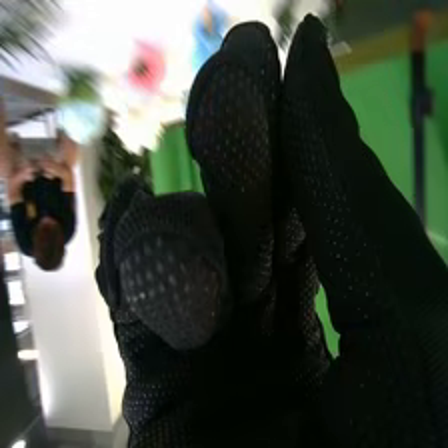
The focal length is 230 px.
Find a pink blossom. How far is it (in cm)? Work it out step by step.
Location: (149, 65)
Endpoints: (133, 62), (163, 72)
Size in the image = √((163 − 133)² + (72 − 62)²) = 32 px
Actual size ≈ 3.1 cm
Depth = focal length × actual size ÷ size in the image = 230 × 3.1 ÷ 32 = 22.3 cm
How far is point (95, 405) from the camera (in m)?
3.115
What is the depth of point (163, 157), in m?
1.451
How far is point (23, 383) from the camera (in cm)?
75.4
